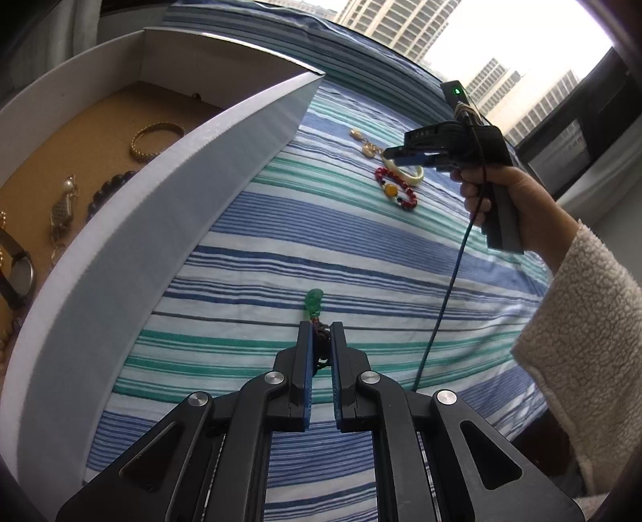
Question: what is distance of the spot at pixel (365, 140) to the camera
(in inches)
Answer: 14.6in.

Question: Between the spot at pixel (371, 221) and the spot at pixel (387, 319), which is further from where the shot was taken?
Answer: The spot at pixel (371, 221).

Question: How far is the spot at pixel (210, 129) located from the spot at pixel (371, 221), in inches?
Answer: 8.3in.

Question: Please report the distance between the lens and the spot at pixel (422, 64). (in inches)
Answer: 21.6in.

